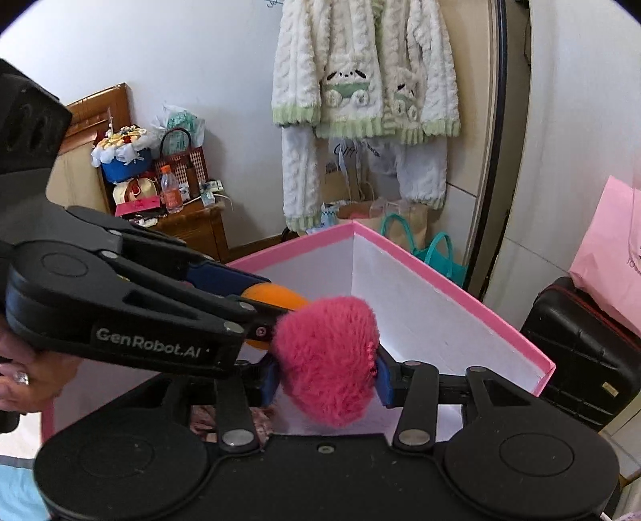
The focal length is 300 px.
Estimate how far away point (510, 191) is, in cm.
89.8
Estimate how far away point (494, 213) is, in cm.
93.9
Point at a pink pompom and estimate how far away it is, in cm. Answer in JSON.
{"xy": [325, 344], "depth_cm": 11.7}
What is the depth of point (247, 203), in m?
1.382
